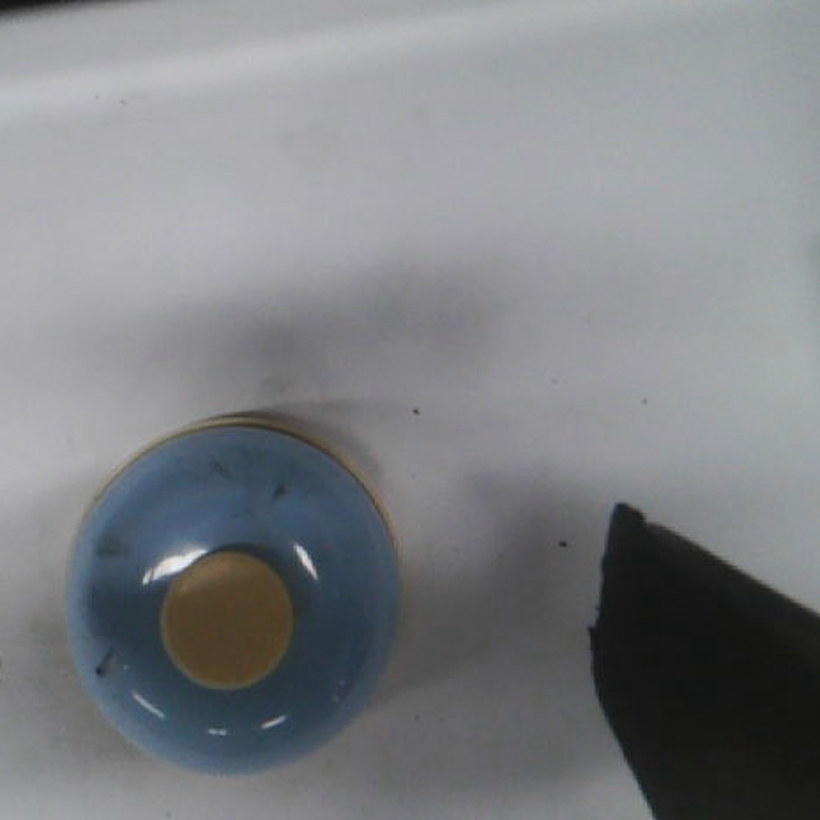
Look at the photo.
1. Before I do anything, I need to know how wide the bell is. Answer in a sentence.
I'd put it at 56 mm.
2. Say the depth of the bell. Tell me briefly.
Around 135 mm.
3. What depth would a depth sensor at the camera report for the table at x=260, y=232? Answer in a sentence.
The camera is 181 mm from the table.
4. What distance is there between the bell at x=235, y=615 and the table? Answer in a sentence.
It comes to 82 mm.
